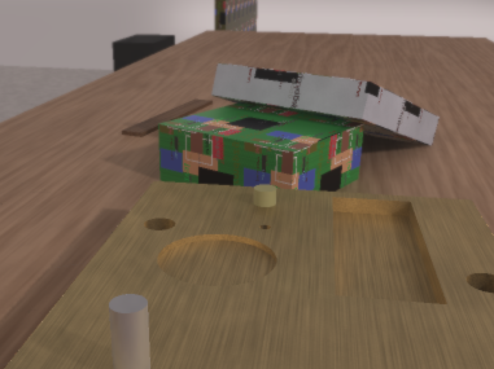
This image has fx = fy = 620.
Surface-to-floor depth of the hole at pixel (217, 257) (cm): 0.3
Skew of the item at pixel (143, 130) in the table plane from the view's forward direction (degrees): 20
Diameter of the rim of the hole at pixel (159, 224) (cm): 1.6
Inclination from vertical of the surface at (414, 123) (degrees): 0
